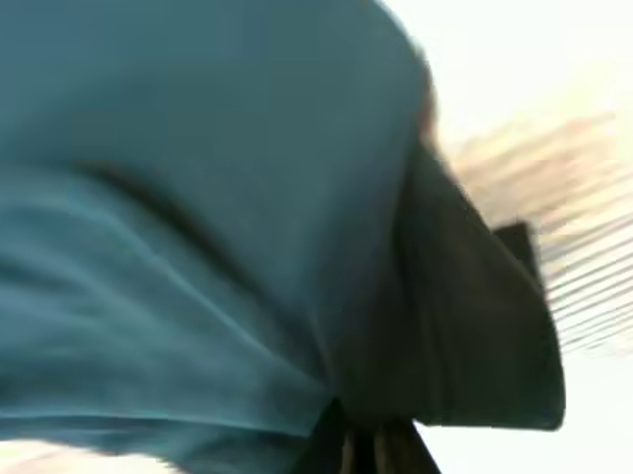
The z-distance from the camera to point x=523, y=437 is 21.0 cm.
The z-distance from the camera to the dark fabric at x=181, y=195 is 20.9 cm.
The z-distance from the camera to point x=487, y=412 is 20.2 cm.
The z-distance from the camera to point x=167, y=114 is 20.1 cm.
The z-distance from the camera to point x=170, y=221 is 21.3 cm.
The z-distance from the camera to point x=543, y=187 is 18.6 cm.
